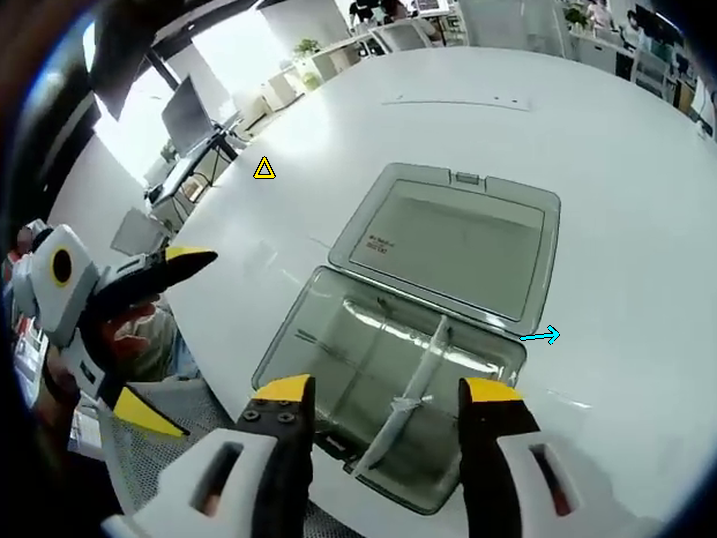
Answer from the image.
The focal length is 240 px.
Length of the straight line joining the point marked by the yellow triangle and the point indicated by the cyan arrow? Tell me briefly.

Straight line: 0.562 meters.

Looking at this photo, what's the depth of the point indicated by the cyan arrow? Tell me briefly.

About 0.132 meters.

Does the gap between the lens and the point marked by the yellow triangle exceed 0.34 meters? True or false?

true

